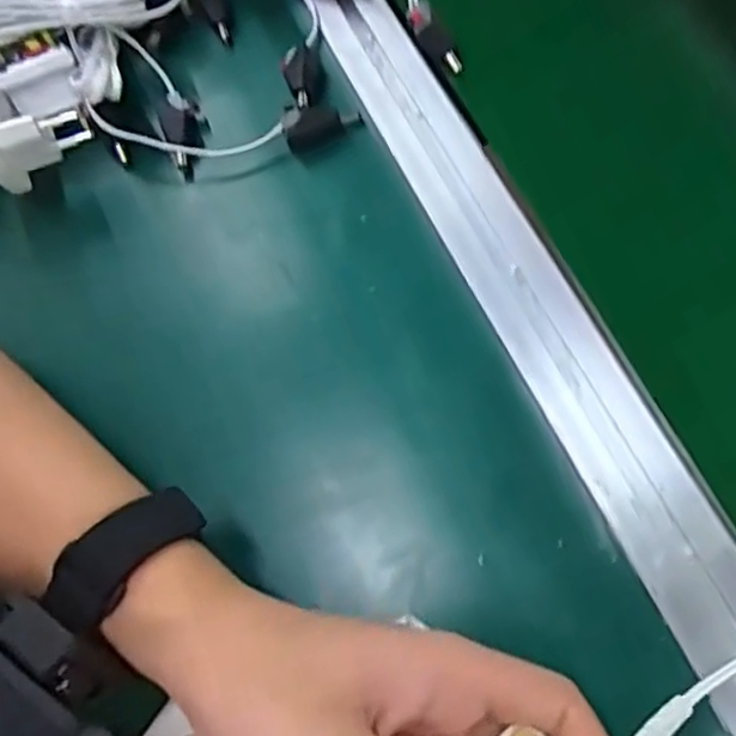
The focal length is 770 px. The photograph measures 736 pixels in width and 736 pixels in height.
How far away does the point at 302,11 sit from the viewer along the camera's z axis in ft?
1.452

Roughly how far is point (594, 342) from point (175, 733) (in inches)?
9.20

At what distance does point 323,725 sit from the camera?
222 millimetres

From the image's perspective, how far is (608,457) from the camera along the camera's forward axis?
327 millimetres

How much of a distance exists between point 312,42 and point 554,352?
213 mm

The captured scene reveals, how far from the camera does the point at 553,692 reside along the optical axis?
9.75 inches

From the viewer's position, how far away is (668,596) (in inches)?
11.84

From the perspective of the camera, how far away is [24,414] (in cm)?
30.9

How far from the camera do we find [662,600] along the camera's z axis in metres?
0.301

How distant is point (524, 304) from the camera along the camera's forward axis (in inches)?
14.10

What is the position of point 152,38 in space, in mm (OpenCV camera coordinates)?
(-118, -186, 424)

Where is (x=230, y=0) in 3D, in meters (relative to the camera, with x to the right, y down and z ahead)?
(-0.078, -0.214, 0.434)

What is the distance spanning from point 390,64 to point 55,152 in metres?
0.178

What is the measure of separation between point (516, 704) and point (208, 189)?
11.37 inches

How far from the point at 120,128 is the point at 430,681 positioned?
0.297 metres

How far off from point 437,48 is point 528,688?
30.1 cm

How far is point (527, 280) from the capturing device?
35.7 centimetres

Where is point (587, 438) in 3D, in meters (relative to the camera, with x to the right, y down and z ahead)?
(0.098, 0.030, 0.334)
